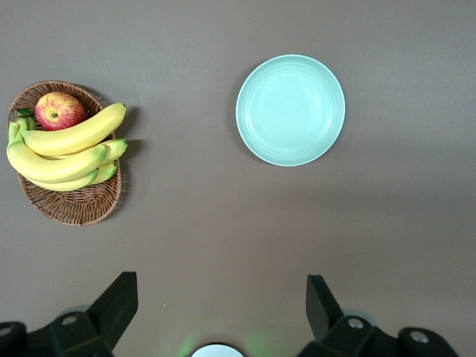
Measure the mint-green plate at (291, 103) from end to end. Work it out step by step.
Physical size ≈ 19.9 cm
Edges: (290, 54), (290, 166)
Size in the image = 166 - 54 = 112 px
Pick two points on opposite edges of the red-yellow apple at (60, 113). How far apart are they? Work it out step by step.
Physical size ≈ 6.2 cm
Edges: (60, 92), (60, 129)
Size in the image = 129 - 92 = 37 px
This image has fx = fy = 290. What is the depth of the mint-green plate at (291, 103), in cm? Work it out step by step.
Depth = focal length × physical size / size in the image = 290 × 19.9 / 112 = 51.5 cm
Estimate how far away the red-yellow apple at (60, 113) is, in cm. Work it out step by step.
Depth = focal length × physical size / size in the image = 290 × 6.2 / 37 = 48.6 cm
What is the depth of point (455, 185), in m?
0.579
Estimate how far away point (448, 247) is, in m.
0.613
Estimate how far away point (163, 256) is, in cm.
63.1
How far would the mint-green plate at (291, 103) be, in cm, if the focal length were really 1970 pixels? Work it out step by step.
Depth = focal length × physical size / size in the image = 1970 × 19.9 / 112 = 350.0 cm
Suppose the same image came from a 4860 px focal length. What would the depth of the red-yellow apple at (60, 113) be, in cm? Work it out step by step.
Depth = focal length × physical size / size in the image = 4860 × 6.2 / 37 = 814.4 cm
